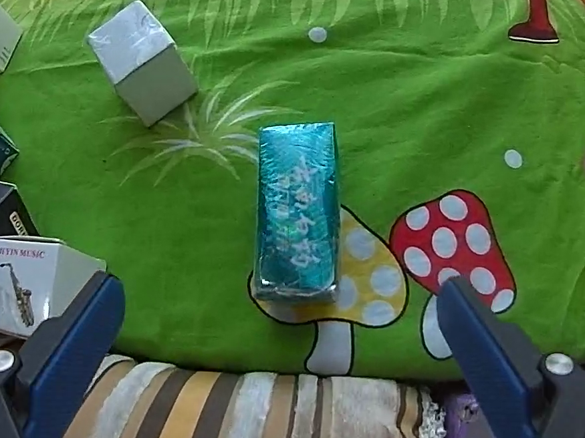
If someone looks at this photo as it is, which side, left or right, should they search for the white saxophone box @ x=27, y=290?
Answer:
left
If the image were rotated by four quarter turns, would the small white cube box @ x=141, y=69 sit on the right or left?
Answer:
left
